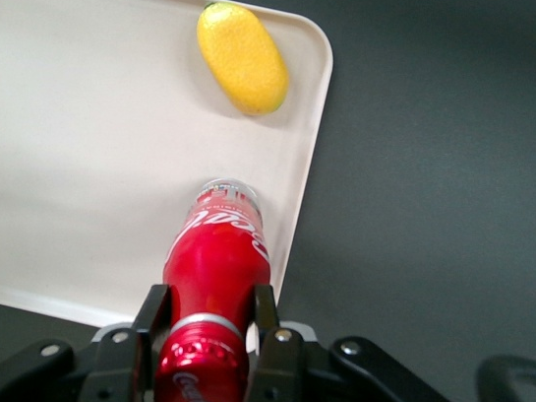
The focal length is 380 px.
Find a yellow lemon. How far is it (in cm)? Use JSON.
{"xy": [244, 56], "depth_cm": 25.4}
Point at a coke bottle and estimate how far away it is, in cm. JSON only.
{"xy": [211, 269], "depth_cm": 15.3}
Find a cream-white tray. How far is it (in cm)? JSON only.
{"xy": [60, 154], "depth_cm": 30.5}
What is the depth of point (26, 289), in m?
0.315
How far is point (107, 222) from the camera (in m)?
0.309
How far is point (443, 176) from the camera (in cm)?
30.1
